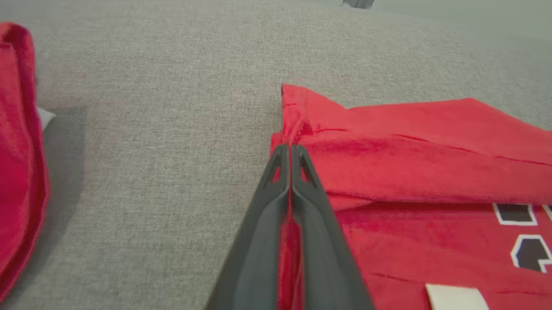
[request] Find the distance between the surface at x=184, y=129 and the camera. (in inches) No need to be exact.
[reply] 6 inches
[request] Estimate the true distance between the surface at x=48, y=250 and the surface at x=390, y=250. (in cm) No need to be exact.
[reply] 17 centimetres
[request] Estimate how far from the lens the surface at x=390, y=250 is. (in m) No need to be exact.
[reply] 0.13 metres
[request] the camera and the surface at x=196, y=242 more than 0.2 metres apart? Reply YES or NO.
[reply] NO
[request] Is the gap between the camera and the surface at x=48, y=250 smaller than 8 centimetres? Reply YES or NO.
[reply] NO
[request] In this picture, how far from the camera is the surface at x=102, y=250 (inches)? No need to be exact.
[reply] 5 inches
